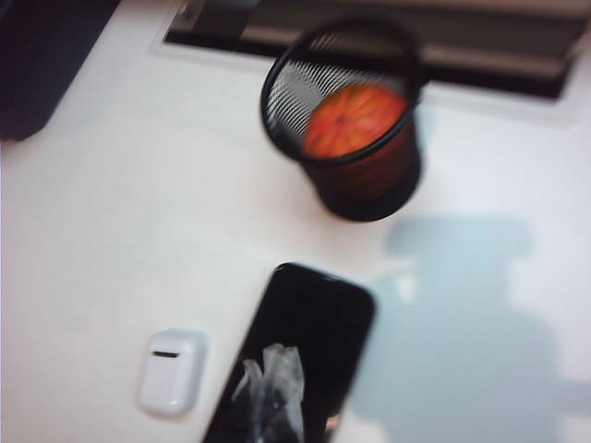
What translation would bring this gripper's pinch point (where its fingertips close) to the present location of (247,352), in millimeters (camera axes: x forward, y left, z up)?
(203, 29, -57)

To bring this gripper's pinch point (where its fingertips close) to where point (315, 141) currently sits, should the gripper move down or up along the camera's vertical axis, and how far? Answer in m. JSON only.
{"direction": "up", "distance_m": 0.087}

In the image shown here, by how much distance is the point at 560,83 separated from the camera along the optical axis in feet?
0.97

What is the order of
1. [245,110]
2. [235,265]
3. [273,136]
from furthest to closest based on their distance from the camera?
[245,110]
[235,265]
[273,136]

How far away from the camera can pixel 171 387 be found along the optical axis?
0.30 metres

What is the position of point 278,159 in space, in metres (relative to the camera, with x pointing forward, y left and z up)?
(0.356, 0.019, 0.052)

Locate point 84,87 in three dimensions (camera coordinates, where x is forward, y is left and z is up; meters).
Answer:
(0.476, 0.244, 0.150)

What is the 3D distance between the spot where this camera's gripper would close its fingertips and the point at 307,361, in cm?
19.6

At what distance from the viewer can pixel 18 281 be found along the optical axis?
1.344 ft

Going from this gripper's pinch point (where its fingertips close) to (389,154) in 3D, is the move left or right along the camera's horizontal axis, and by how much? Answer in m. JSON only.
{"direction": "right", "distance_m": 0.060}

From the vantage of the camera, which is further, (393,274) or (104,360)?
(104,360)

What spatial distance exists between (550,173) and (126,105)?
394 mm

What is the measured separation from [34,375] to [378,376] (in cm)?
29.8

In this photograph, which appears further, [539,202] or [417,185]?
[417,185]

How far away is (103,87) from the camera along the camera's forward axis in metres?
0.46

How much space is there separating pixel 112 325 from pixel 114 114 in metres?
0.22

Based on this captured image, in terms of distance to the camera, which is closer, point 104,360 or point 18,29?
point 104,360

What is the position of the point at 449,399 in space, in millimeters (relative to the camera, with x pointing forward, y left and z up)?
(259, -91, -110)

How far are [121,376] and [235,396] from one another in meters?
0.11

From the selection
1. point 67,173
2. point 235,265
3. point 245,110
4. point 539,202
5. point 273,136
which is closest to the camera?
point 273,136

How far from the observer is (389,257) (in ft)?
0.98

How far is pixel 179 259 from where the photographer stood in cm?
35.6

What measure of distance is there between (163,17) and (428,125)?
12.87 inches

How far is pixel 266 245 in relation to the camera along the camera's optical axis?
0.33 meters

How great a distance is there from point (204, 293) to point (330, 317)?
4.35 inches

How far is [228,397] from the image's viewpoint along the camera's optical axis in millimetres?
293

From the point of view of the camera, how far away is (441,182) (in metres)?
0.30
